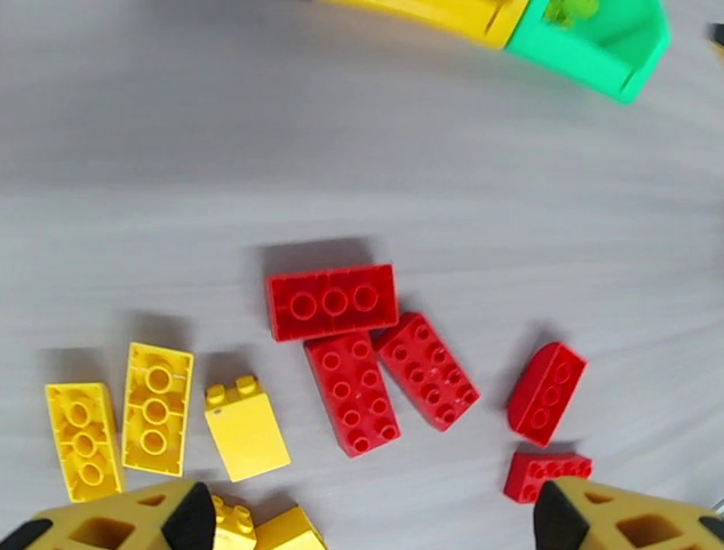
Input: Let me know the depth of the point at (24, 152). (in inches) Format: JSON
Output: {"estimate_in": 8.0}
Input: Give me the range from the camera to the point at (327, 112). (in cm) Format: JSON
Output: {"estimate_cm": 26.1}
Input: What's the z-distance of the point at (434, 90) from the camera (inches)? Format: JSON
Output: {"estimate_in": 11.2}
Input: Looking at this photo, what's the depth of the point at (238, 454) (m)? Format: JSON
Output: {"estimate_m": 0.209}
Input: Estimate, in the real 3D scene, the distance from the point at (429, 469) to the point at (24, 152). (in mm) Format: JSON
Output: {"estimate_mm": 301}
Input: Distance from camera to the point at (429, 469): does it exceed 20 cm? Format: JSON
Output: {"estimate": true}
